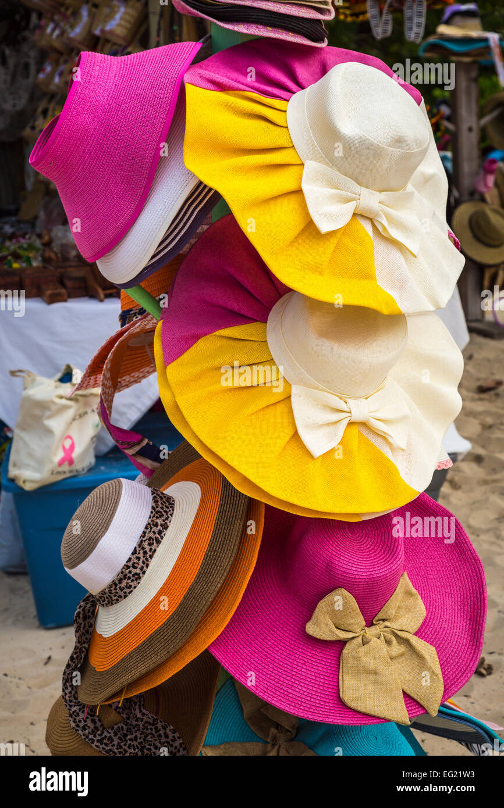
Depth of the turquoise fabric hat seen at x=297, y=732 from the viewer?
roughly 6.0ft

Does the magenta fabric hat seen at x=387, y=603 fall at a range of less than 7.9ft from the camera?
yes

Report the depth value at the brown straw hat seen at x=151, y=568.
roughly 5.3ft

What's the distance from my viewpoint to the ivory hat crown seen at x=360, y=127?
roughly 4.7ft

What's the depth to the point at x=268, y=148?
roughly 4.8ft

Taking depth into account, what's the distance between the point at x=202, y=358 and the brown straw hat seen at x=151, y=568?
roughly 1.1ft

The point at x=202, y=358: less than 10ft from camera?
yes

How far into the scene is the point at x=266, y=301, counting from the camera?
roughly 5.3ft

